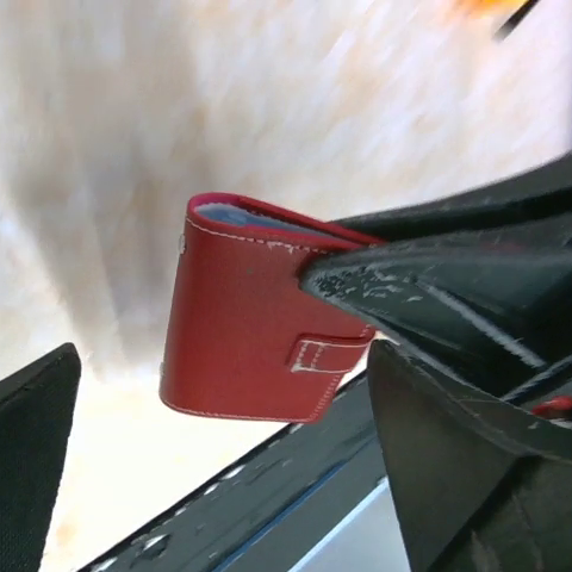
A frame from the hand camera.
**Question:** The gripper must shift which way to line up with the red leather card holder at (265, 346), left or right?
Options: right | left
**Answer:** right

